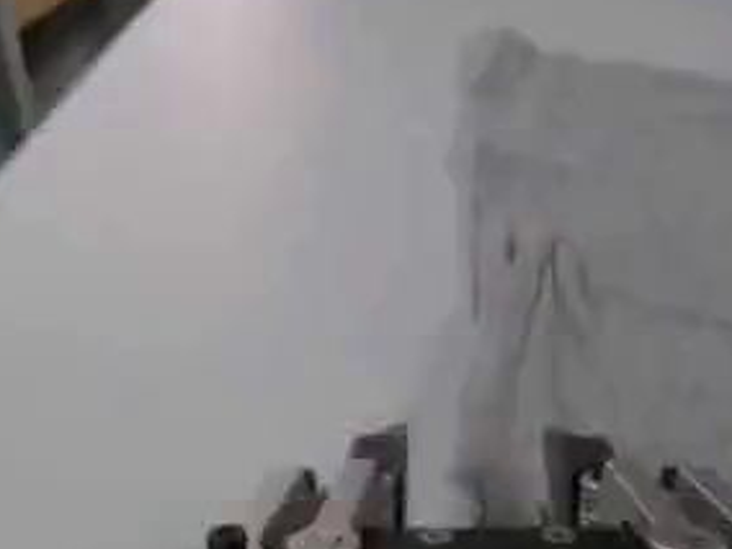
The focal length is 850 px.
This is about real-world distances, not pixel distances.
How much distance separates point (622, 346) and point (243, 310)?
144 mm

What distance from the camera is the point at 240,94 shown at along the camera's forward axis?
1.470 feet

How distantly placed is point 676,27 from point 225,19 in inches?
11.49

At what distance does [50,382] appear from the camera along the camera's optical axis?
29.6 centimetres

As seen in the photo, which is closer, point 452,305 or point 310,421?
point 310,421

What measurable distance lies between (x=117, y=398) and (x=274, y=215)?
113 mm

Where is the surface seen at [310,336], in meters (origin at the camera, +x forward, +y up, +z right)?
(0.318, -0.023, -0.020)

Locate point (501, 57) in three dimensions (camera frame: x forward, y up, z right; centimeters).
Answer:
(49.2, 12.7, 8.0)

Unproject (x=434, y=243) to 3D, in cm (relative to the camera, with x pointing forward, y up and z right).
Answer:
(36.2, 1.3, 3.0)

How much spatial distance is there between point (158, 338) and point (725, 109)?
0.336m

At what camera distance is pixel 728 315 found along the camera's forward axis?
33.4 centimetres

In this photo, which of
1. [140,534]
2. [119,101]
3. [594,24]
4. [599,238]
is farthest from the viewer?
[594,24]

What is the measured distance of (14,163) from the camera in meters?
0.389

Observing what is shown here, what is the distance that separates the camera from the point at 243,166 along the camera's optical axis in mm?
398

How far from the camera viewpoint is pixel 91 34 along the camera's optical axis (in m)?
2.036

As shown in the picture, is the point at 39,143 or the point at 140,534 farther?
the point at 39,143

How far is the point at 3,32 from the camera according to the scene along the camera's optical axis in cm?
116.3

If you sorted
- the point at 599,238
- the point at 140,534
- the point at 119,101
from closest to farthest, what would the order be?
the point at 140,534 < the point at 599,238 < the point at 119,101

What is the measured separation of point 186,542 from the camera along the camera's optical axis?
253mm

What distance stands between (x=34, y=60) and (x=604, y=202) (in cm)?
181.9

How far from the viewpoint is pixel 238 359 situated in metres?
0.308

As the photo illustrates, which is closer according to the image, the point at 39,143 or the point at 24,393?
the point at 24,393

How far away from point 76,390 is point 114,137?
0.157 meters
